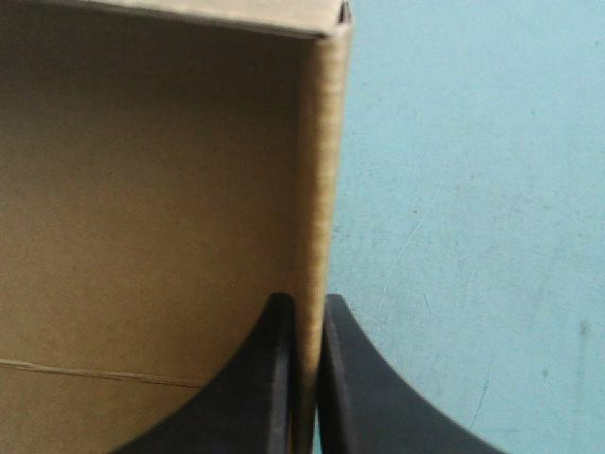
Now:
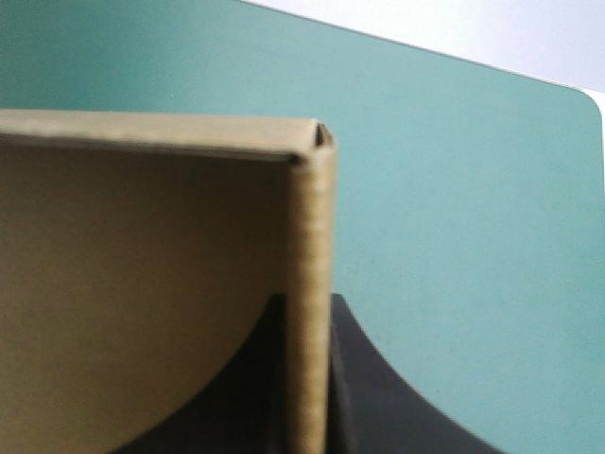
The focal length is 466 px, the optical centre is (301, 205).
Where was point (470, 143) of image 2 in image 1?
out of view
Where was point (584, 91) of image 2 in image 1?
out of view
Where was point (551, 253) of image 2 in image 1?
out of view
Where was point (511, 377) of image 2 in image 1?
out of view
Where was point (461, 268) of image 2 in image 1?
out of view
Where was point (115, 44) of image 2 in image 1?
out of view
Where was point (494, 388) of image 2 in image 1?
out of view
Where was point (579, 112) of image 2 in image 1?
out of view
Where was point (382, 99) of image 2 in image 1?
out of view
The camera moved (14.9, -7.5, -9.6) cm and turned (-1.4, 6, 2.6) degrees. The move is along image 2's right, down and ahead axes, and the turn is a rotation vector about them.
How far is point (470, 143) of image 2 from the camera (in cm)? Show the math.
Same point in image 1: out of view, so can't triangulate
Depth by eye ~ 49.8 cm
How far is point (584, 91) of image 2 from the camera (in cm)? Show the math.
Same point in image 1: out of view, so can't triangulate
Depth by eye ~ 54.7 cm
